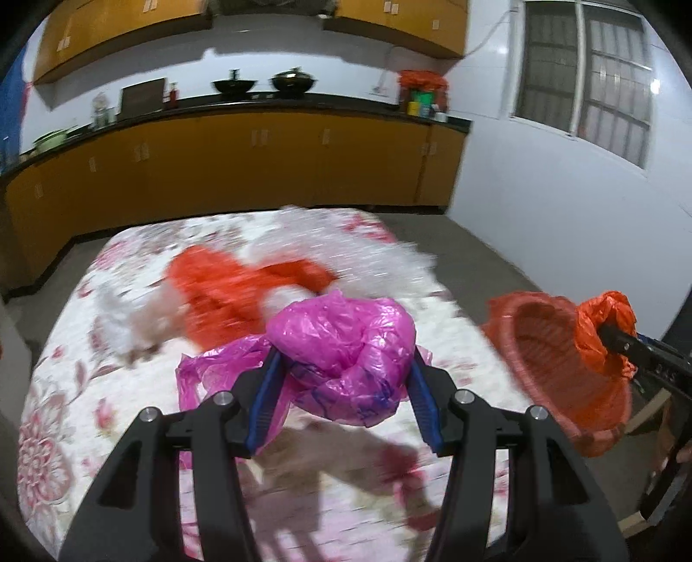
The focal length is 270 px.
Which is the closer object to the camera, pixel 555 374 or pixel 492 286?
pixel 555 374

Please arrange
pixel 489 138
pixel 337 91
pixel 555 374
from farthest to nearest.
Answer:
pixel 337 91 → pixel 489 138 → pixel 555 374

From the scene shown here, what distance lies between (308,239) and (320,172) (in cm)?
147.1

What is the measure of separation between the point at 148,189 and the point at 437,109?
2185mm

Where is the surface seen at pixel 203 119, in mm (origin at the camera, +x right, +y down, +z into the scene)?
(-797, -918, 1130)

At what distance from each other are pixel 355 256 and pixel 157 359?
22.1 cm

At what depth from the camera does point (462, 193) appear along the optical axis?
1887mm

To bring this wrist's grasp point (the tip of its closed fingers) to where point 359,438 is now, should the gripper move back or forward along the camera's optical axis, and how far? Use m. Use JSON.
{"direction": "forward", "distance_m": 0.043}

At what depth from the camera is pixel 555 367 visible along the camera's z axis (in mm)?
363

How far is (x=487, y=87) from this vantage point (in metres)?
1.363

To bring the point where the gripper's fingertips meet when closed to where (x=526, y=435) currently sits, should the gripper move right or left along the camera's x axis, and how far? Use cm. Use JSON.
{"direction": "right", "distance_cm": 5.3}

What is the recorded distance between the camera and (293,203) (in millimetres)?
1639

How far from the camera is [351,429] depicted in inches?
7.07

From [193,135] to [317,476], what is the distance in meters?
1.634

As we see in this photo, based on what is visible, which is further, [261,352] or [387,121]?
[387,121]

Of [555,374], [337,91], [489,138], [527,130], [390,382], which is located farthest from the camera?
[337,91]

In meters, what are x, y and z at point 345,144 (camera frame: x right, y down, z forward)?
(0.001, -0.870, 1.511)

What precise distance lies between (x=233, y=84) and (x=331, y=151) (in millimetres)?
791

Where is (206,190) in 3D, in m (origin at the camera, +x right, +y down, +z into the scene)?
(-0.833, -0.554, 1.381)

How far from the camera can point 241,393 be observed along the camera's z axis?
0.252ft

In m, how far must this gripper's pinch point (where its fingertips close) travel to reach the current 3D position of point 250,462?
0.113

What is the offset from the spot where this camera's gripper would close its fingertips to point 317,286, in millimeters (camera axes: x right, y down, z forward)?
(-25, -32, 110)

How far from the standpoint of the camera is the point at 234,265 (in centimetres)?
22.4

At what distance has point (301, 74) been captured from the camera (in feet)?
4.192

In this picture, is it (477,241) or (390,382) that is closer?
(390,382)

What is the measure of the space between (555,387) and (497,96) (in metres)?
1.927

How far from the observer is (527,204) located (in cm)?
134.2
